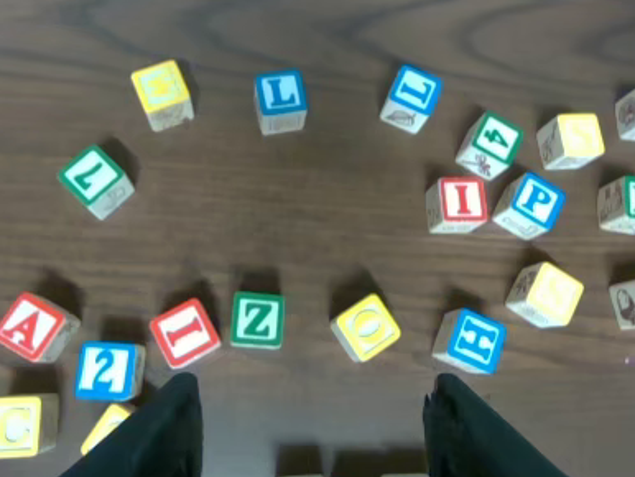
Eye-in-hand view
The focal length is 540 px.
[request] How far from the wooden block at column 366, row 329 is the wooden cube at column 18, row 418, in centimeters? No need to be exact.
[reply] 19 cm.
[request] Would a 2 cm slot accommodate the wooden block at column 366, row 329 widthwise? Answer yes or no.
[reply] No.
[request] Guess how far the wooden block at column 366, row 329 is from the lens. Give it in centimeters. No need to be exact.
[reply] 31 cm.
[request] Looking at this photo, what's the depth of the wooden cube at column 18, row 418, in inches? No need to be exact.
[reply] 11 in.
